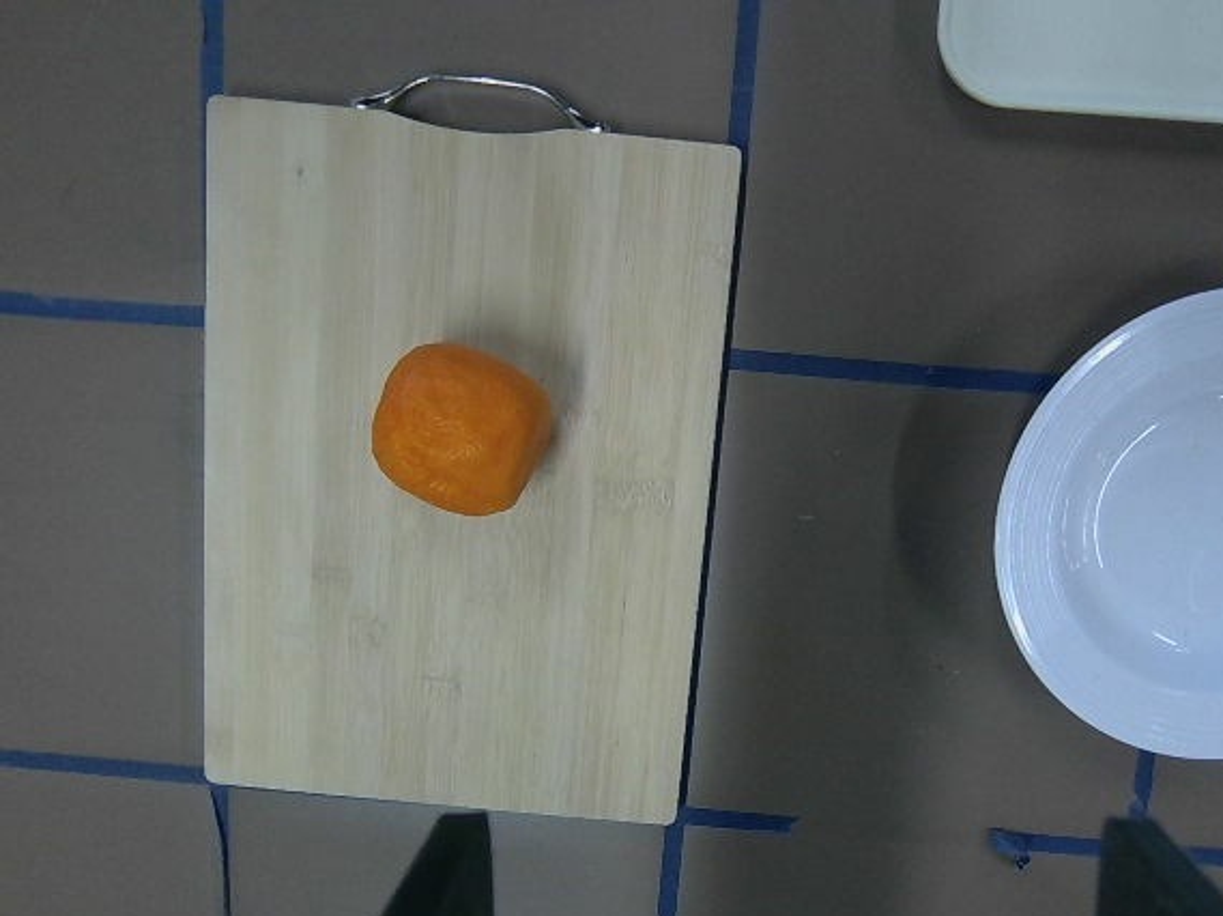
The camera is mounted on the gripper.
I need the width of the orange located at (461, 420). Use cm.
7.1
What's the depth of the white round plate located at (1187, 532) in this frame, in cm?
48.8
